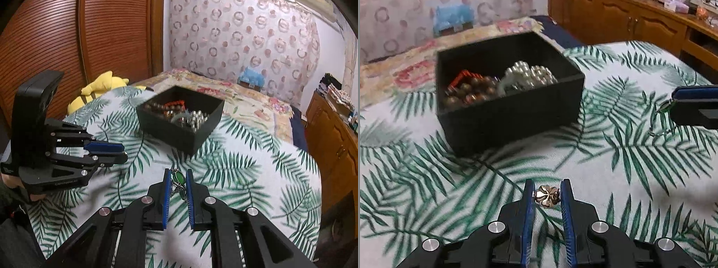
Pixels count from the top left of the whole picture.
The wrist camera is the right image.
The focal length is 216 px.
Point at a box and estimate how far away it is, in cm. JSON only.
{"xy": [510, 94], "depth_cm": 16.1}
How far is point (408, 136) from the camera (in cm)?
20.4
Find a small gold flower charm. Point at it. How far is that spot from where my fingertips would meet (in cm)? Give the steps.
Where the fingertips would meet: pixel (547, 188), depth ≈ 13.1 cm
Small gold flower charm: pixel (546, 197), depth ≈ 12.5 cm
Ahead = object depth - fingertip depth = 12.5 - 13.1 = -0.6 cm
Right of the fingertips ≈ -0.1 cm
Down from the fingertips ≈ 0.4 cm
Straight-line distance = sqrt(ahead^2 + right^2 + down^2) = sqrt((-0.6)^2 + (-0.1)^2 + 0.4^2) = 0.7 cm
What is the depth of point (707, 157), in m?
0.191
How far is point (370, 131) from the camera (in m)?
0.207
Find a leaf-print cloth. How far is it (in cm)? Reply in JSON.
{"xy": [391, 174], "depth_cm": 16.8}
